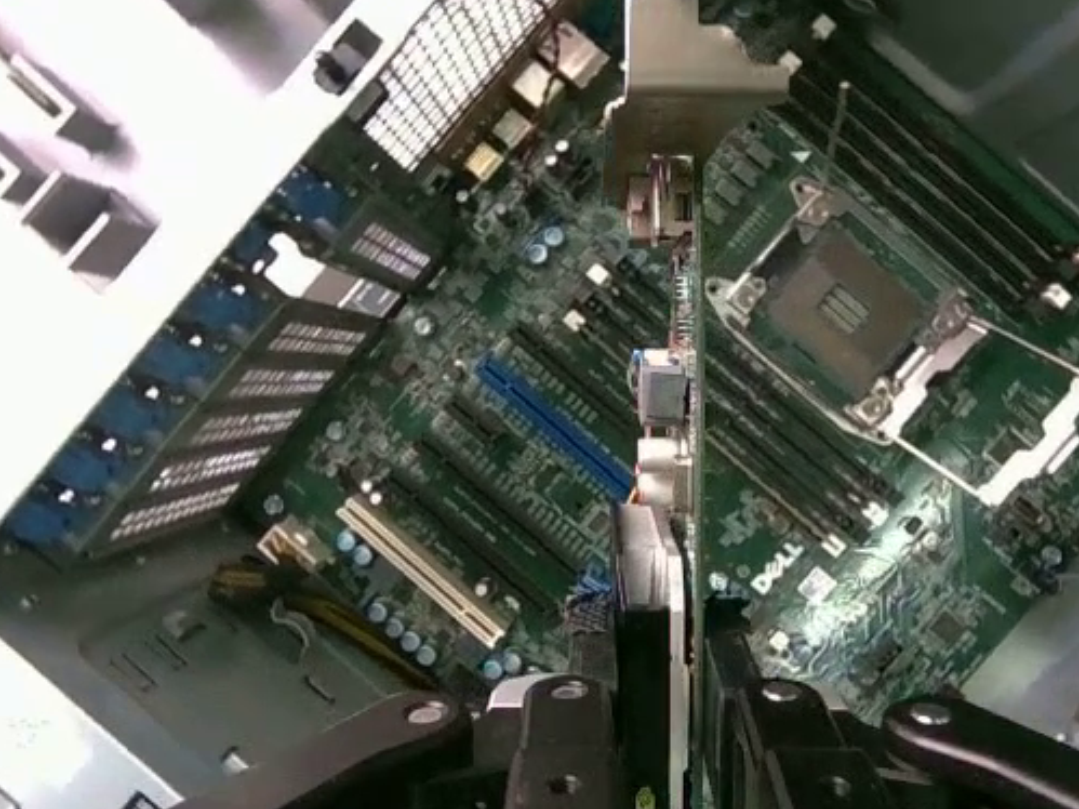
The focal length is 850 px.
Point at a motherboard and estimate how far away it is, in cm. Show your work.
Pixel: (937, 412)
Opposite edges: (438, 172), (988, 654)
Apparent size = √((988 - 438)² + (654 - 172)²) = 731 px
True size ≈ 30.3 cm
Distance = focal length · true size / apparent size = 850 · 30.3 / 731 = 35.2 cm
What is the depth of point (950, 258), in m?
0.354
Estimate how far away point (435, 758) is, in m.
0.095
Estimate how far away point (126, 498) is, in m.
0.259
